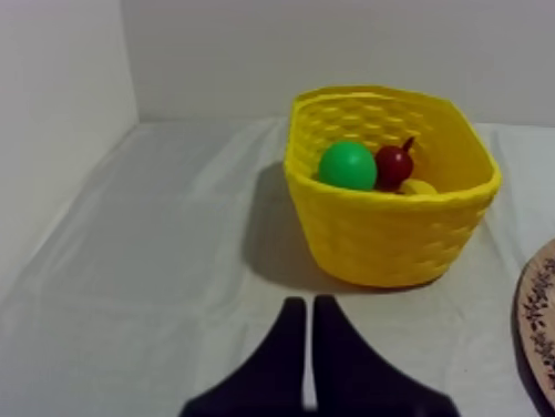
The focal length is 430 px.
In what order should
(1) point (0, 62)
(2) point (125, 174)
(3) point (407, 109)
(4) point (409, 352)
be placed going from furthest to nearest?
(2) point (125, 174)
(3) point (407, 109)
(1) point (0, 62)
(4) point (409, 352)

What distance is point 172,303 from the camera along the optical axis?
0.389 m

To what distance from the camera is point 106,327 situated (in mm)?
368

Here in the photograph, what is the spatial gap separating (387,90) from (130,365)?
411 mm

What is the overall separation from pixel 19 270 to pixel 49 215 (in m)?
0.091

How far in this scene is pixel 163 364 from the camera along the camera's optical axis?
33.1 centimetres

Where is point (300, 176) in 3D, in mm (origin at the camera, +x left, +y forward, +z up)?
(-18, 331, 24)

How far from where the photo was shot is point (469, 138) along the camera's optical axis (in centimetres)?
39.5

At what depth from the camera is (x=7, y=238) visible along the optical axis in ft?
1.358

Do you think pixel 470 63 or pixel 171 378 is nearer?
pixel 171 378

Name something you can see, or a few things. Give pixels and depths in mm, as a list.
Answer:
- green round fruit (348,166): 457 mm
- basket (392,238): 334 mm
- small red fruit (392,164): 482 mm

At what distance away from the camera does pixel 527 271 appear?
1.182 ft

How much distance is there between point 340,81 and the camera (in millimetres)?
666

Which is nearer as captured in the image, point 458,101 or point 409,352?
point 409,352

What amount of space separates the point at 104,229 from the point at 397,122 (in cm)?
38.1

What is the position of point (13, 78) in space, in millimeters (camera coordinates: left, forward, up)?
(303, 406, 148)

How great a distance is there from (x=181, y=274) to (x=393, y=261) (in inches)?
8.18

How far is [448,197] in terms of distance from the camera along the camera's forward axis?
0.312 metres
